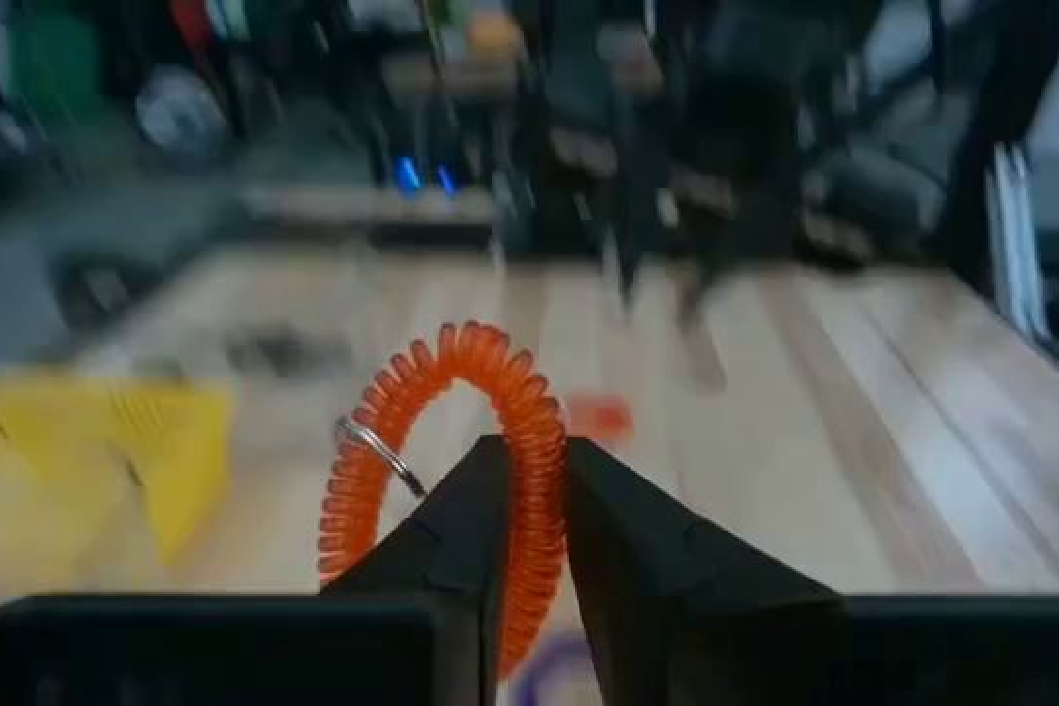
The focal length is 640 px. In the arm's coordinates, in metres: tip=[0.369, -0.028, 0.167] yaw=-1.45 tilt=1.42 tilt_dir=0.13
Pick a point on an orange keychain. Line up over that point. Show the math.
Orange keychain: pixel (534, 461)
Where the gripper would land: (539, 469)
Offset right in the image: about -0.002 m
Offset up in the image: about -0.006 m
Image right, in the arm's axes = (cos(yaw), sin(yaw)) = (cos(-1.45), sin(-1.45)) = (0.121, -0.993)
Image up, in the arm's axes = (-sin(yaw), cos(yaw)) = (0.993, 0.121)
Move = offset right * image right + offset up * image up = -0.002 * (0.121, -0.993) + (-0.006) * (0.993, 0.121) = (-0.006, 0.001) m
New position = tip + move = (0.369, -0.028) + (-0.006, 0.001) = (0.363, -0.027) m
Distance to move = sqrt((-0.006)^2 + 0.001^2) = 0.006 m
Already lined up (within 0.02 m)? 0.006 < 0.02, so yes
